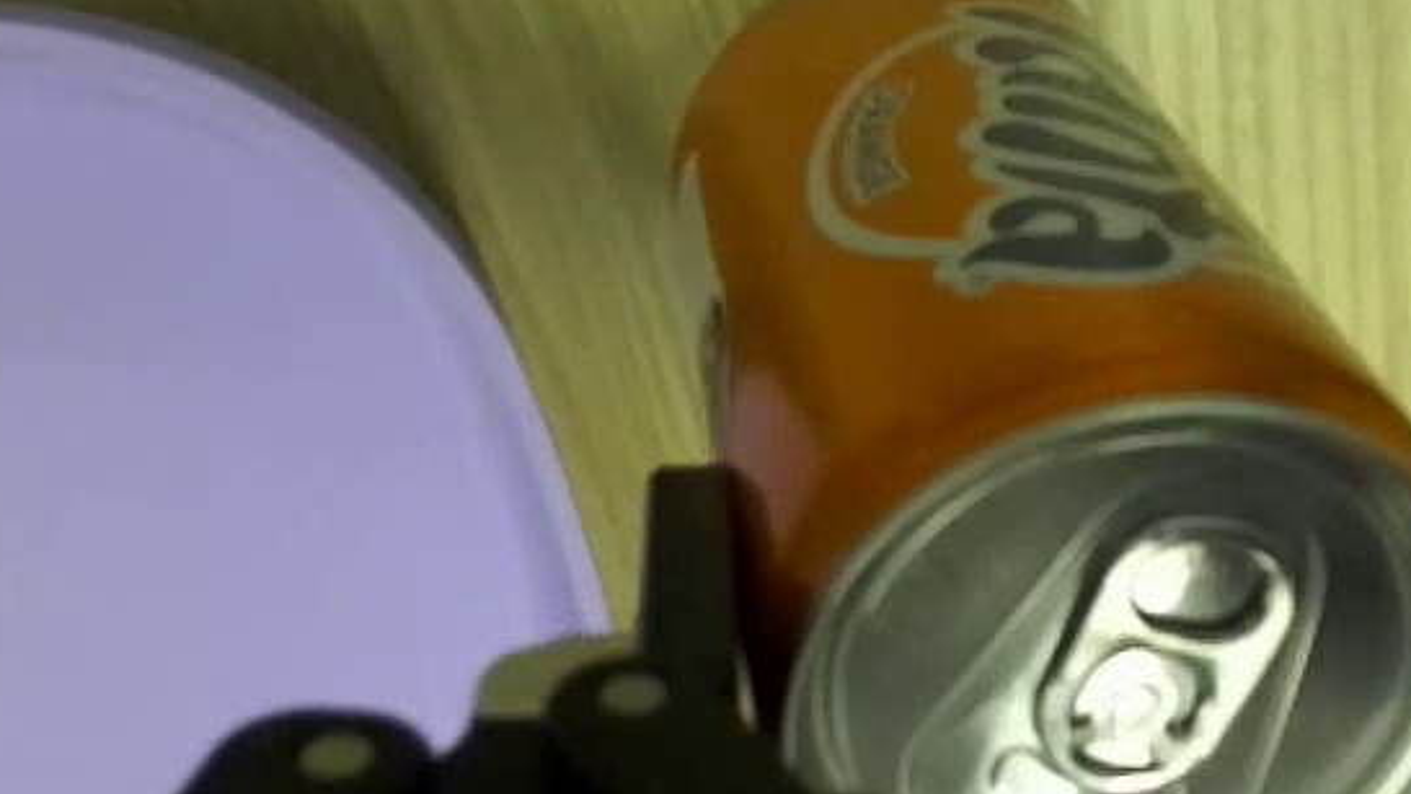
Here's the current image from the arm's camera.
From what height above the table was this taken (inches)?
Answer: 8.8
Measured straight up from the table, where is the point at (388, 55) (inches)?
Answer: 0.0
